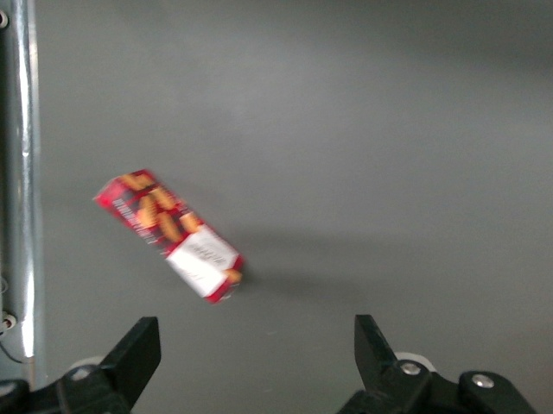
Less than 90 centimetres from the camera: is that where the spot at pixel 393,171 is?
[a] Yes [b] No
[a] Yes
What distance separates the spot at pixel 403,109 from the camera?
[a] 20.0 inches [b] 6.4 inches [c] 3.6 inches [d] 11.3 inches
[a] 20.0 inches
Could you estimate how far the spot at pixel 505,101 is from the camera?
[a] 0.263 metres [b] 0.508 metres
[b] 0.508 metres
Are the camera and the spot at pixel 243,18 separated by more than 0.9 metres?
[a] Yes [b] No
[b] No
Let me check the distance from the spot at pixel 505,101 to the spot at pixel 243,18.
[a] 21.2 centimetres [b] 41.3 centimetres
[b] 41.3 centimetres
